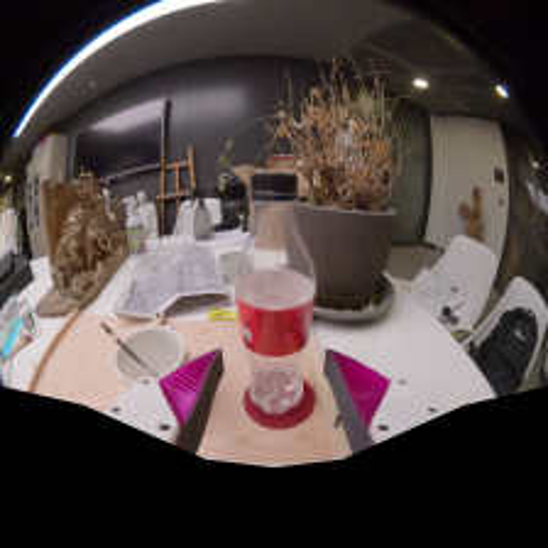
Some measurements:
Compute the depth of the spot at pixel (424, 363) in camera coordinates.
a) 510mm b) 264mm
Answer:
b
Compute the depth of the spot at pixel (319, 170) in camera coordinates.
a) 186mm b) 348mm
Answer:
b
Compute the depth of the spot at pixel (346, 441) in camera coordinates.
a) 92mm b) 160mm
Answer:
b
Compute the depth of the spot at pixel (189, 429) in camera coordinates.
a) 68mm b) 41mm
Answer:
a
